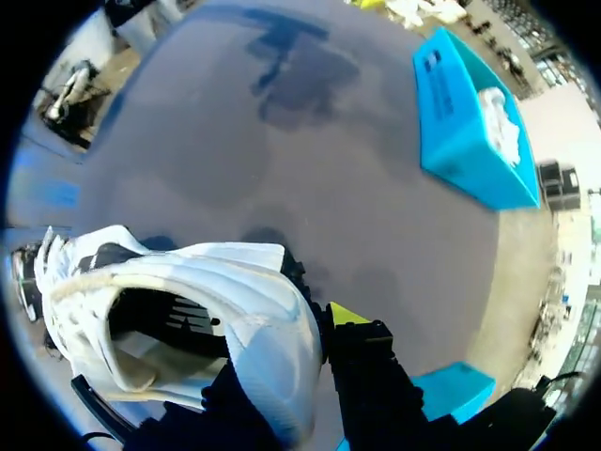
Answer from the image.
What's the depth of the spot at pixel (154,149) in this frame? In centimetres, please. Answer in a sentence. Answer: Looking through the camera, the spot at pixel (154,149) is about 20 centimetres away.
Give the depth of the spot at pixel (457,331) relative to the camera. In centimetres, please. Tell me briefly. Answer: The depth of the spot at pixel (457,331) is 31 centimetres.
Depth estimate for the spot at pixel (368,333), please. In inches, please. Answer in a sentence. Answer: Seen from the camera, the spot at pixel (368,333) lies at a depth of 3 inches.
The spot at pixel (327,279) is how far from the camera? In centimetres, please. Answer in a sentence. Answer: From the lens, the spot at pixel (327,279) is about 25 centimetres away.
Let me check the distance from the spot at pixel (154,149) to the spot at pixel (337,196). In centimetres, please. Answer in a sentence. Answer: The segment joining the spot at pixel (154,149) and the spot at pixel (337,196) has a length of 28 centimetres.
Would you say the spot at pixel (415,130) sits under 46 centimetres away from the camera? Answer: yes
